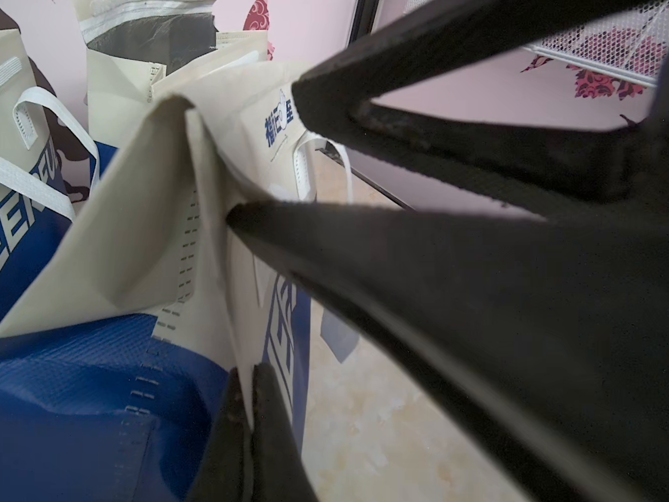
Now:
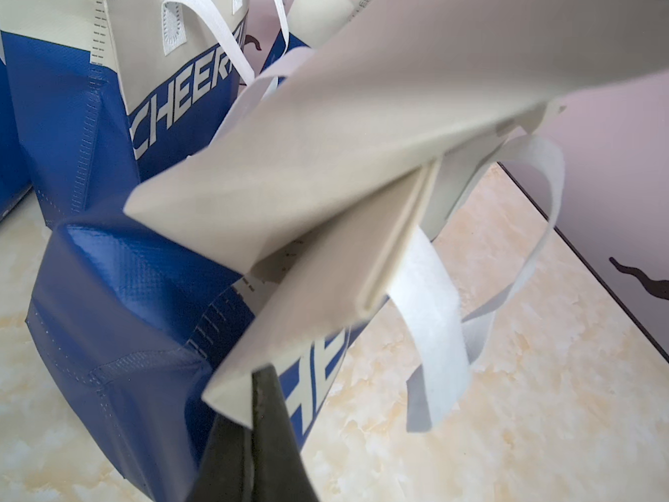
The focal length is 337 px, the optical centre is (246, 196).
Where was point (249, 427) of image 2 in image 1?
on the gripper
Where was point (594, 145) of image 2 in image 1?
hidden
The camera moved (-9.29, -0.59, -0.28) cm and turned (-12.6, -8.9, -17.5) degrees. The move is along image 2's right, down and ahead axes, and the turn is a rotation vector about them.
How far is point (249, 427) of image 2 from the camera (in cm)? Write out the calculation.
Same point in image 1: it moves with the camera, so can't triangulate
Estimated depth ≈ 6.7 cm
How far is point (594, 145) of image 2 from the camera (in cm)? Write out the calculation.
Same point in image 1: hidden, so can't triangulate
Estimated depth ≈ 54.8 cm
